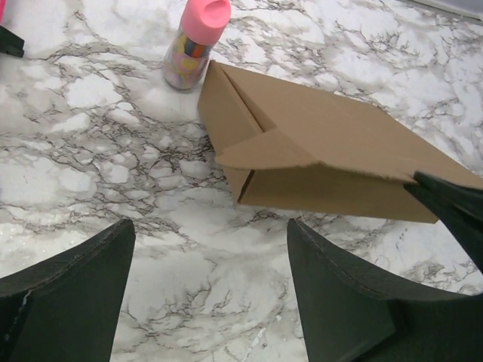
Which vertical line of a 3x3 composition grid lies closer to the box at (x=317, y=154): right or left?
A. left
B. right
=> B
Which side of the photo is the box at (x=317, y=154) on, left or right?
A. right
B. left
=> A
